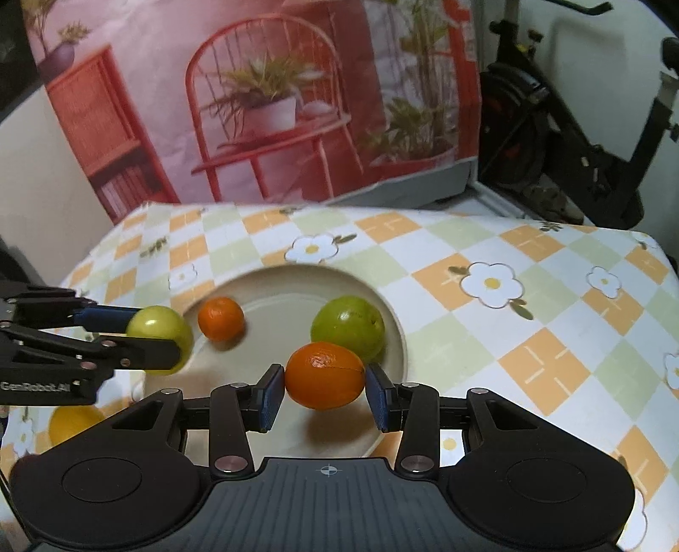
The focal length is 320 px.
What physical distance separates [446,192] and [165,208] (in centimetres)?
98.4

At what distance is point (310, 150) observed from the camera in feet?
2.728

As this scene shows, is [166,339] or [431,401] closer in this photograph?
[431,401]

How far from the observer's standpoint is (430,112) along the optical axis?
853 millimetres

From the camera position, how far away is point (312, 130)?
79.4cm

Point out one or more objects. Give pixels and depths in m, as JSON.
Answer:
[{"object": "orange tangerine", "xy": [325, 376], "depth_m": 0.136}, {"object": "plate", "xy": [289, 280], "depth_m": 0.270}, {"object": "printed backdrop", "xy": [255, 106], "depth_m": 0.696}, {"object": "yellow fruit", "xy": [69, 422], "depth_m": 0.170}]

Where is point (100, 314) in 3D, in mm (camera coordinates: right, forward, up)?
(-152, 176, -12)

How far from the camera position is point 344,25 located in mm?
608

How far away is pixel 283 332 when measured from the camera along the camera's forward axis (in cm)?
25.1

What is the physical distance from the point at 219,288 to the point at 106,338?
5.42 inches

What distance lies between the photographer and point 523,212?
0.966 metres

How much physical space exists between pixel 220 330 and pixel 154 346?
7.9cm

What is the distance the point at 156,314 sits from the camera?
182 mm

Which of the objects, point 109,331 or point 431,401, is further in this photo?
point 109,331

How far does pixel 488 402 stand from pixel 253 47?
0.849 m

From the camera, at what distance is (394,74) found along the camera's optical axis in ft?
2.440

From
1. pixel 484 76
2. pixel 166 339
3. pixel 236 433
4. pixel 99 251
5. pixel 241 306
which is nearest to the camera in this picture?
pixel 236 433

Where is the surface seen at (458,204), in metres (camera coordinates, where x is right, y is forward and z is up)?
(0.533, 1.155, 0.369)
